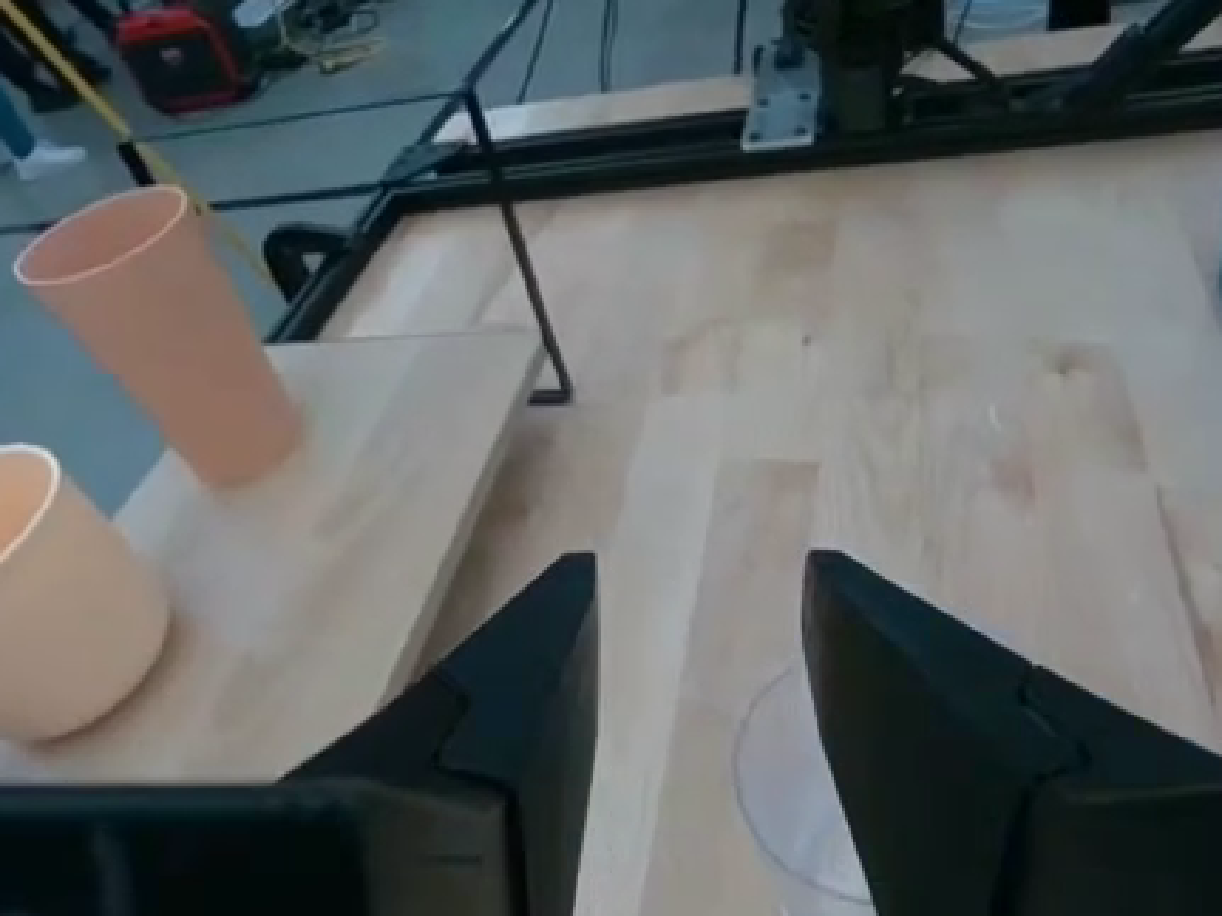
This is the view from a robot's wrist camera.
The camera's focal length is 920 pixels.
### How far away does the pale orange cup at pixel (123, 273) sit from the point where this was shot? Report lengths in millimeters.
365 mm

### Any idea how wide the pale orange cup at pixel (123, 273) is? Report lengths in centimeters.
6.4 cm

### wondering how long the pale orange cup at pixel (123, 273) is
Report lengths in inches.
5.6 in

